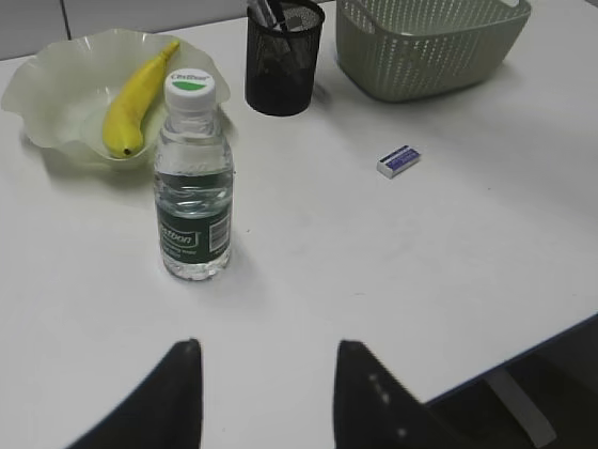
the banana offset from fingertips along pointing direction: 14 in
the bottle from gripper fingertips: 10 in
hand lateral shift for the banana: 5 in left
